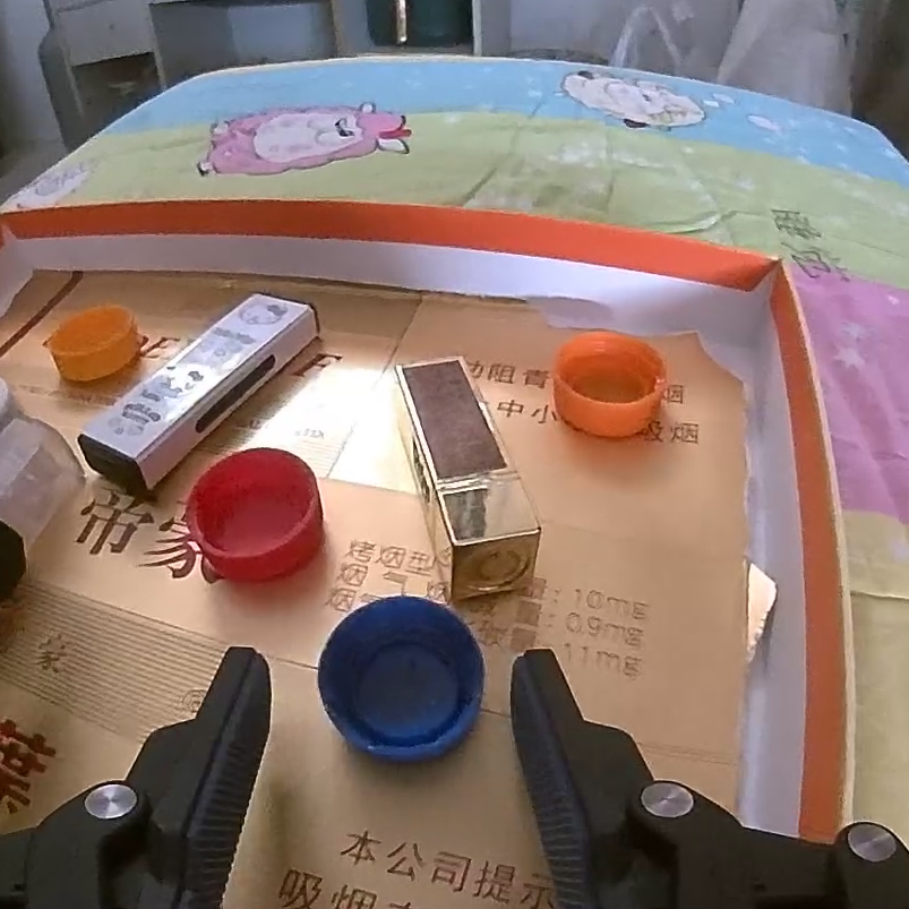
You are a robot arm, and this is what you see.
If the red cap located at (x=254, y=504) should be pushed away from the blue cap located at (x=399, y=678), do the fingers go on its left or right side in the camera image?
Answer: right
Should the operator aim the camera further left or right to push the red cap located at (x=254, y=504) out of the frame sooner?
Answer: right
